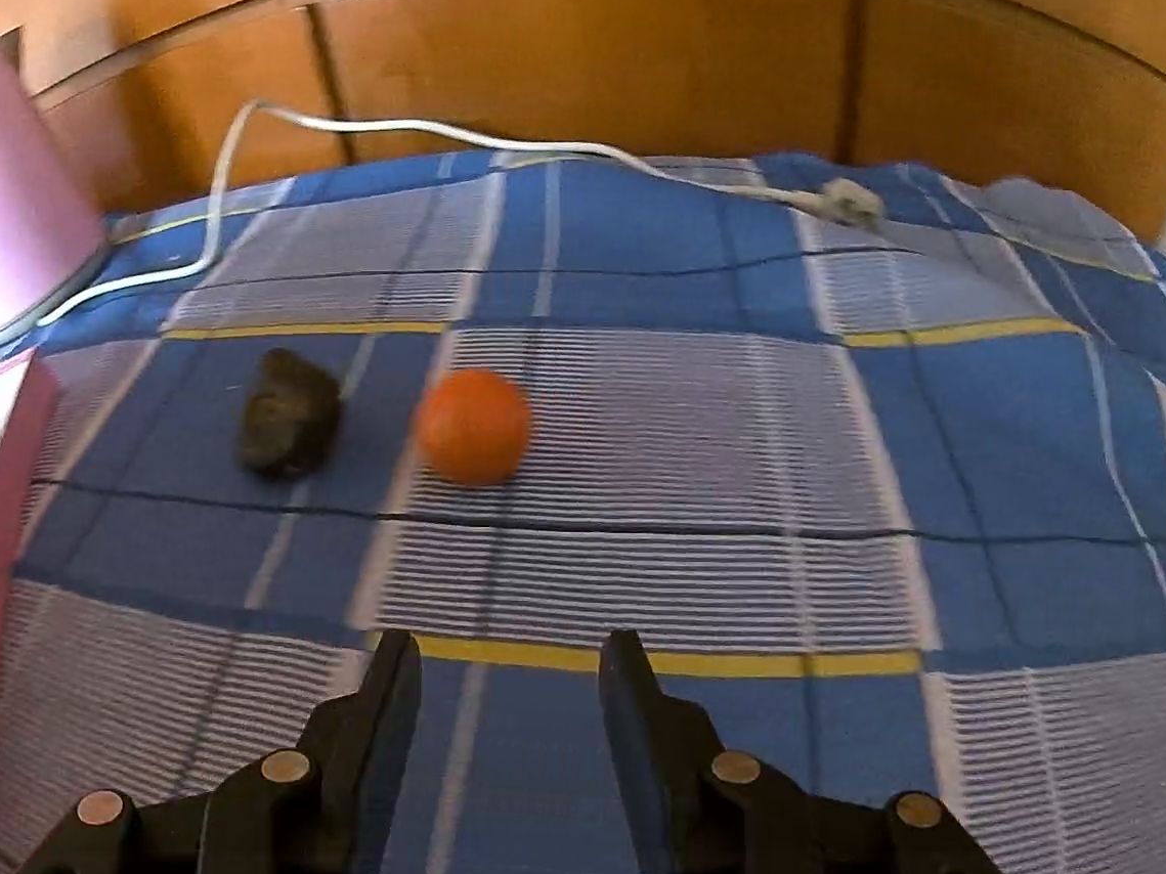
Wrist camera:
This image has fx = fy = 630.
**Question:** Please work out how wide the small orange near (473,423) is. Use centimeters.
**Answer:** 3.6 cm

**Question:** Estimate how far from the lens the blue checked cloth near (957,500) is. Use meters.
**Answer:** 0.185 m

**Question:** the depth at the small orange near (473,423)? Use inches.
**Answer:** 7.6 in

